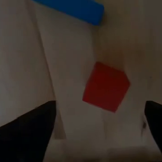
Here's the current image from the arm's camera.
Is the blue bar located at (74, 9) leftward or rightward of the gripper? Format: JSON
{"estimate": "left"}
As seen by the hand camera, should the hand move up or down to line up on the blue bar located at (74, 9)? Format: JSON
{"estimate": "up"}
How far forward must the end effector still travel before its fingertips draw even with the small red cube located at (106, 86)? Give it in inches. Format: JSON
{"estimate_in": 0.6}
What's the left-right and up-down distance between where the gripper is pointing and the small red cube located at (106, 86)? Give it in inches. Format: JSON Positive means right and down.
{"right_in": 0.2, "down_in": -0.5}
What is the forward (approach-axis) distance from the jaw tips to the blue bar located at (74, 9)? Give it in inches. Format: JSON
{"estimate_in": 0.5}
